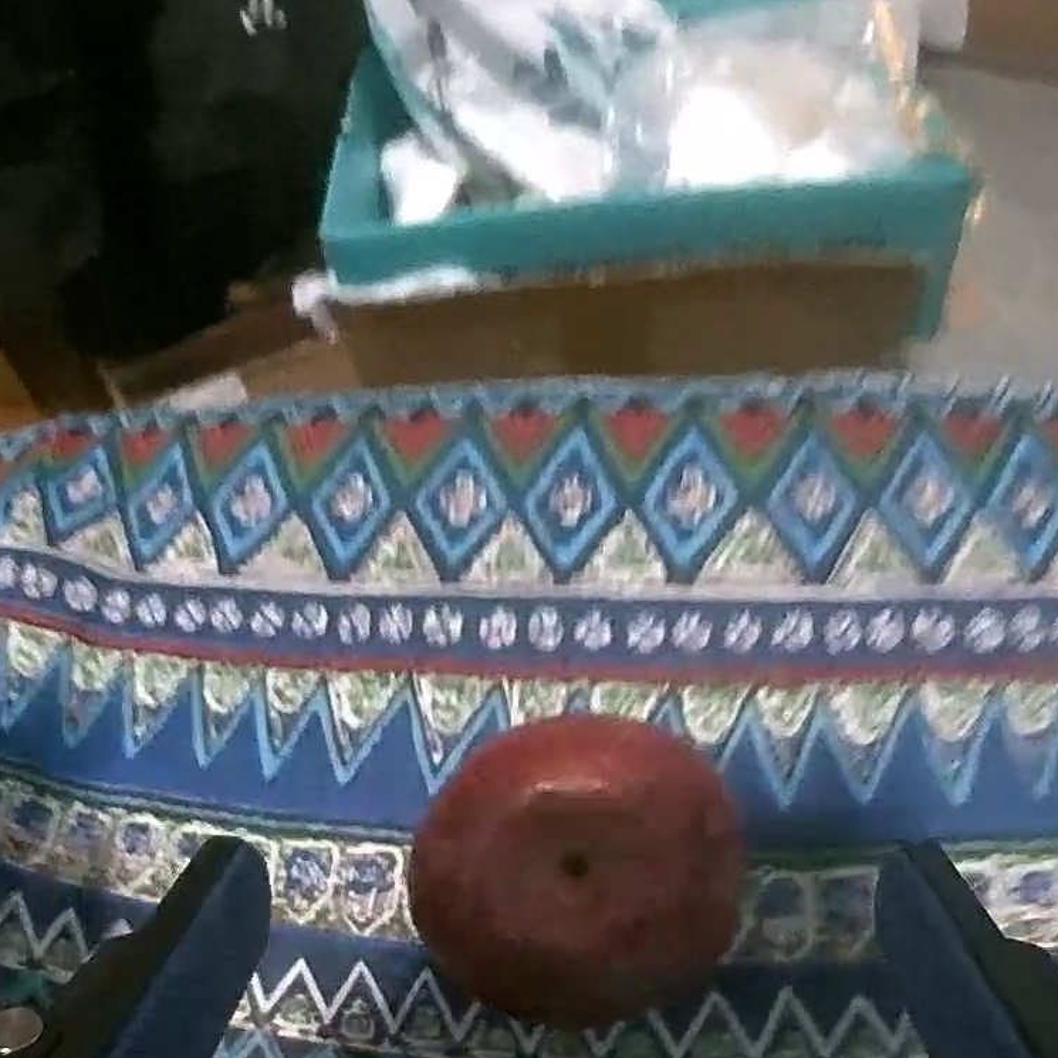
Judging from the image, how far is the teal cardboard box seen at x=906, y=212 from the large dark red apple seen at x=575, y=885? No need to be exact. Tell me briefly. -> 16 in or so.
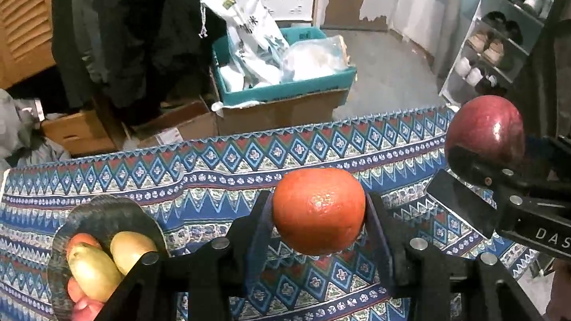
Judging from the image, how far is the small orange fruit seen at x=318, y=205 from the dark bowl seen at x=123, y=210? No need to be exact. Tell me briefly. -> 12 in or so.
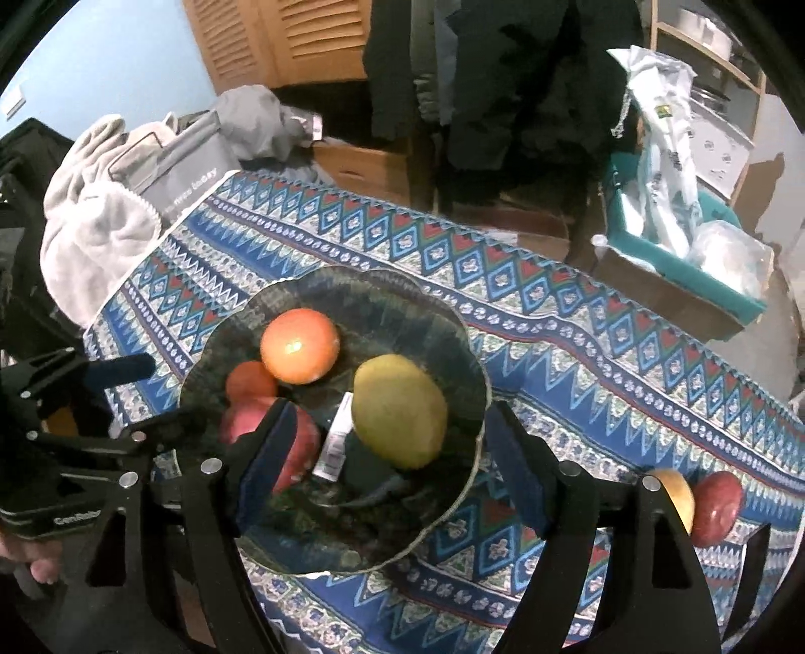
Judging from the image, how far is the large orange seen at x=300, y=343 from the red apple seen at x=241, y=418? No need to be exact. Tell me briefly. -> 3 in or so.
